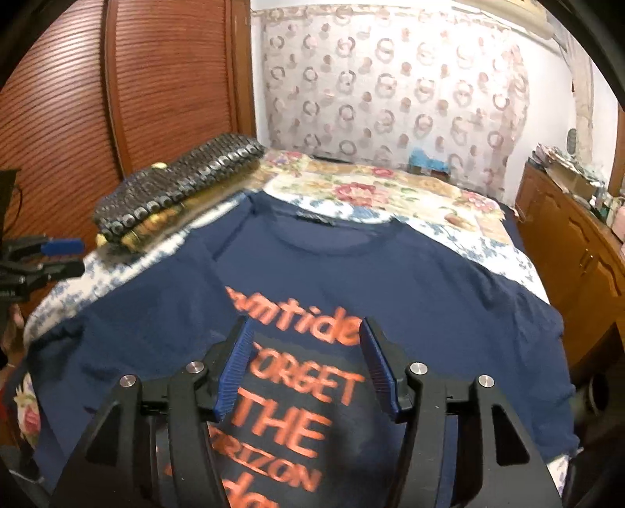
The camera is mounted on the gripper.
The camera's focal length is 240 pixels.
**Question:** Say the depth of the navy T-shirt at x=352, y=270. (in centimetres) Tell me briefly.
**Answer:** Its depth is about 24.9 centimetres.

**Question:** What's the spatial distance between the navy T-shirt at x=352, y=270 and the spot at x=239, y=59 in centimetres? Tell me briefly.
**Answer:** That's roughly 148.6 centimetres.

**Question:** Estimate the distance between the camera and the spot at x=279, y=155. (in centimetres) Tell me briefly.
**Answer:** Roughly 143.5 centimetres.

